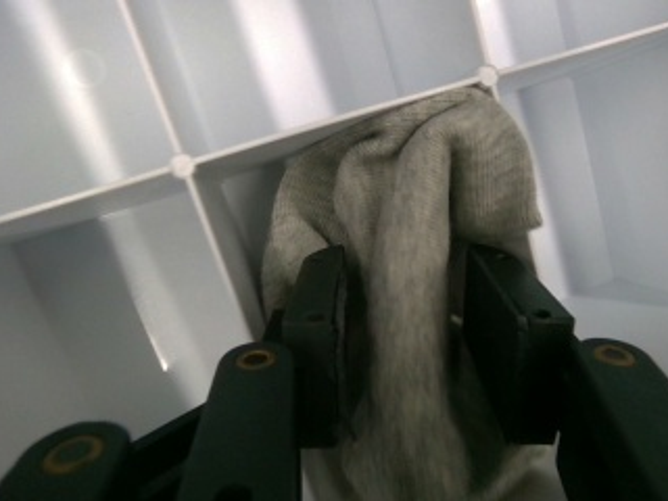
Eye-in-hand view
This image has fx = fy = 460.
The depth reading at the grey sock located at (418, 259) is 77mm.
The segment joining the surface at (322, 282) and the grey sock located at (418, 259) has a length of 17mm.
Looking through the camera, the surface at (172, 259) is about 132mm away.
